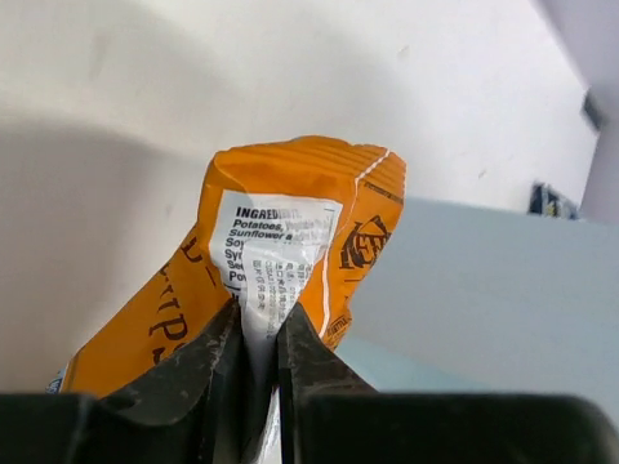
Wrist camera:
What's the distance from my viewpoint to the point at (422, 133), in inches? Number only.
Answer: 18.9
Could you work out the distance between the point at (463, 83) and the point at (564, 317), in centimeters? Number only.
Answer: 31.8
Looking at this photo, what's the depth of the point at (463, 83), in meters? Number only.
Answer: 0.520
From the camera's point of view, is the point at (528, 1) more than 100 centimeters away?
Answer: no
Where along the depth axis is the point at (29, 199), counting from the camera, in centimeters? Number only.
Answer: 23.7
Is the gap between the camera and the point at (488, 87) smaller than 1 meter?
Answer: yes
